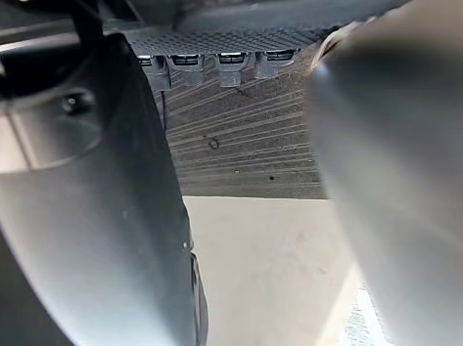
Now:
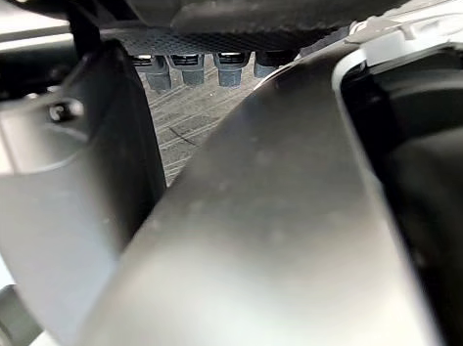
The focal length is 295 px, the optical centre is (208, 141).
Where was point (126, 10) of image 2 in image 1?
on the gripper
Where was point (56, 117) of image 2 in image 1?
moved
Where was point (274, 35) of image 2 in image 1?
on the gripper
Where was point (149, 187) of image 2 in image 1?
on the gripper
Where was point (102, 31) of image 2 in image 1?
on the gripper
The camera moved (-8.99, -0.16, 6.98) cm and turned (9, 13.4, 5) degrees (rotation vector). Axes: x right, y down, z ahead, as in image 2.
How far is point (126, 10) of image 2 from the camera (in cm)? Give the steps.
Same point in image 1: it moves with the camera, so can't triangulate
Depth ~ 5.7 cm
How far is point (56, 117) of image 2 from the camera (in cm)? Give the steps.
Same point in image 1: it moved, so can't triangulate
Depth ~ 4.4 cm
